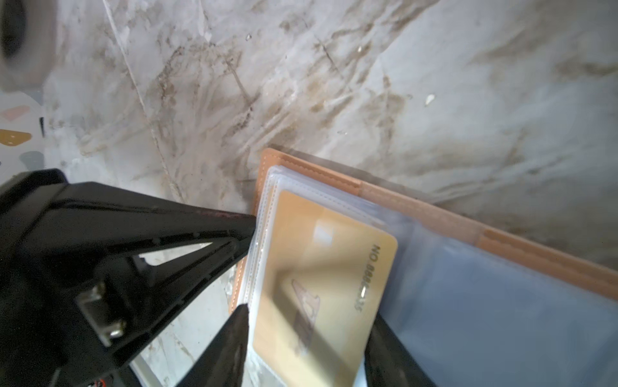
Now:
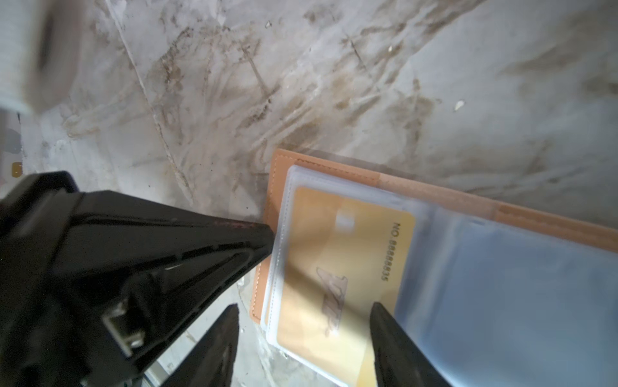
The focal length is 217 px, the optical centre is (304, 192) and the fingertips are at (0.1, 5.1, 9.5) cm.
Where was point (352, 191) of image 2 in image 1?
[332, 202]
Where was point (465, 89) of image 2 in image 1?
[434, 82]
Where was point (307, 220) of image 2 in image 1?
[287, 228]
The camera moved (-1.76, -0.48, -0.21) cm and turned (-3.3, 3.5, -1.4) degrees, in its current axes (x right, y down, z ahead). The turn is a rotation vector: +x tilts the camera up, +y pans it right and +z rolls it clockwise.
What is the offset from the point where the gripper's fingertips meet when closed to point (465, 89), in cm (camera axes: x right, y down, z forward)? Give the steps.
Same point in image 1: (434, 82)
Lens distortion: small
Corrected for the turn = (434, 82) rotated by (3.3, -3.5, 1.4) degrees = (423, 73)
Disparity in x = 423 - 465 = -42 px
Pixels from centre = 423 - 304 = 119 px
Depth = (focal length * move right - pixels from centre * move ahead) / disparity = (217 * (-1.76) - 119 * (-0.21)) / (-42) = (-381.92 - (-24.99)) / (-42) = -356.93 / (-42) = 8.5 cm
Right of the camera ≈ 6.3 cm
Down from the camera ≈ -3.8 cm
Offset = (right, down, depth) - fingertips = (6.3, -3.8, 8.5) - (0.1, 5.1, 9.5) = (6.2, -8.9, -1.0) cm
Would the fingertips close on that exact spot? no
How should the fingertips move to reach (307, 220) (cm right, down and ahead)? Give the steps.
Same point in image 1: (287, 228)
Lens distortion: small
Corrected for the turn = (287, 228) rotated by (3.3, -3.5, 1.4) degrees = (273, 215)
Disparity in x = 273 - 307 = -34 px
Pixels from centre = 273 - 304 = -31 px
Depth = (focal length * move right - pixels from centre * move ahead) / disparity = (217 * (-1.76) - (-31) * (-0.21)) / (-34) = (-381.92 - 6.51) / (-34) = -388.43 / (-34) = 11.4 cm
Right of the camera = (x - centre x) * depth / focal length = (307 - 304) * 11.4 / 217 = 0.2 cm
Down from the camera = (y - centre y) * depth / focal length = (220 - 192) * 11.4 / 217 = 1.5 cm
Offset = (right, down, depth) - fingertips = (0.2, 1.5, 11.4) - (0.1, 5.1, 9.5) = (0.1, -3.6, 1.9) cm
Would the fingertips close on that exact spot? no
